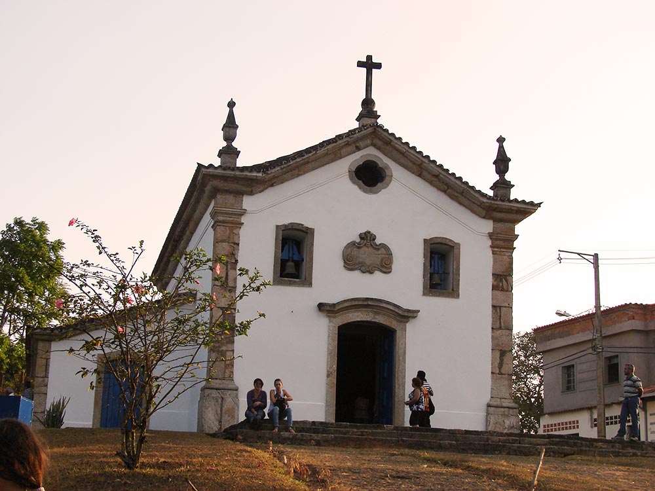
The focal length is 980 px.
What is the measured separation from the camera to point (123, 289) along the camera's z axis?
1224cm

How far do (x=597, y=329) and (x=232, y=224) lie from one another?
16.4 m

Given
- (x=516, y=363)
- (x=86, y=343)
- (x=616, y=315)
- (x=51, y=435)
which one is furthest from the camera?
(x=516, y=363)

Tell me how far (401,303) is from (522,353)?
32.6 meters

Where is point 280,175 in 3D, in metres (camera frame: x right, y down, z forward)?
(-0.96, -1.44, 20.00)

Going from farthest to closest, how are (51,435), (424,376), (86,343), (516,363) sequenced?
(516,363), (424,376), (51,435), (86,343)

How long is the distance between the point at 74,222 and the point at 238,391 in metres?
6.92

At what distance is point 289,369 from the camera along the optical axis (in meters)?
19.2

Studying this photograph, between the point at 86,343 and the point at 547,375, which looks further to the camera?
the point at 547,375

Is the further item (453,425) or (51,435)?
(453,425)

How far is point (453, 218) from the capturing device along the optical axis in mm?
21109

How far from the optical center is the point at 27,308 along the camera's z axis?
114ft

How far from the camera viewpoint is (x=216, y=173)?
1948 cm

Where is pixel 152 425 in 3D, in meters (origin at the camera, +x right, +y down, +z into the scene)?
(-3.73, 3.86, 20.91)

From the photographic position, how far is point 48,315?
44.7 ft

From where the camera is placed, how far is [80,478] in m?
10.9

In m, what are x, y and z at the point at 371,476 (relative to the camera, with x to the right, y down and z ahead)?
(0.53, 2.76, 11.67)

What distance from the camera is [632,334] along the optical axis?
3591 centimetres

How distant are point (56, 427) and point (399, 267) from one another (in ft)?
25.4

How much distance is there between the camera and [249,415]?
16.3 m

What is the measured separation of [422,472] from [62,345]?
11.5 metres

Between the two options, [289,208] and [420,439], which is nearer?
[420,439]

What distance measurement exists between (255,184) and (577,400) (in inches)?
903
